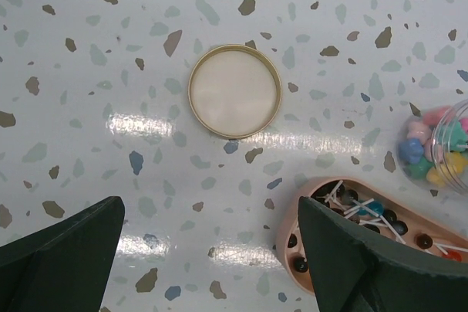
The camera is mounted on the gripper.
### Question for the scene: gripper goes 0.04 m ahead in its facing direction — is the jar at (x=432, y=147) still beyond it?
Yes.

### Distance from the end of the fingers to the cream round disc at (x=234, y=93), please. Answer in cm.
15.8 cm.

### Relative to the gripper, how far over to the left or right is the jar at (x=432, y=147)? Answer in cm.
18.5 cm to the right.

